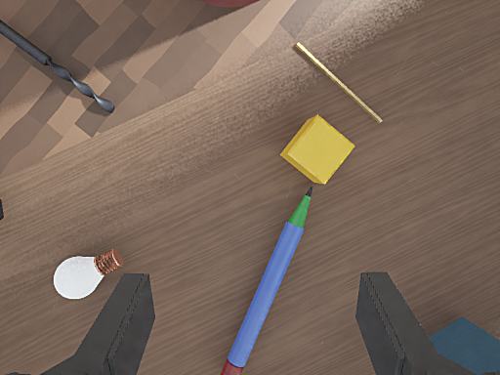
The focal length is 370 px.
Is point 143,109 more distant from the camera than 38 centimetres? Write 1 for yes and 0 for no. 0
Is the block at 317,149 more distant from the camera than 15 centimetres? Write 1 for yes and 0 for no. 1
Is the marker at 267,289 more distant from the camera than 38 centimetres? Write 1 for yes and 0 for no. 0
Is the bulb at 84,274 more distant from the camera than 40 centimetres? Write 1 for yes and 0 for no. 0
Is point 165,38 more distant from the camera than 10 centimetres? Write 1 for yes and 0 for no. 1
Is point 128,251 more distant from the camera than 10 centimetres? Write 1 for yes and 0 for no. 1
